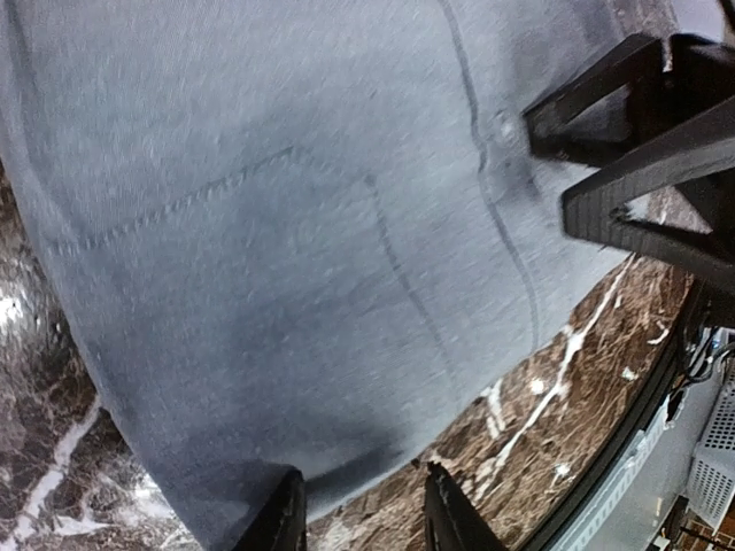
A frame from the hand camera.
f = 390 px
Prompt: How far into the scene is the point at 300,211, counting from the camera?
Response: 3.8in

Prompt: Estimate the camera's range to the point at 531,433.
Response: 7.3in

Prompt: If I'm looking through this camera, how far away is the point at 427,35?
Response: 4.1in

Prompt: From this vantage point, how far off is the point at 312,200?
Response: 3.9in

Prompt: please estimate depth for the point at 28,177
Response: 2.5in

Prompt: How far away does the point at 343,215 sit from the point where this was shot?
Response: 4.0in

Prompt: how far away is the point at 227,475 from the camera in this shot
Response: 3.7in

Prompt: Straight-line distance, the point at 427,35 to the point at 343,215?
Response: 2.5in

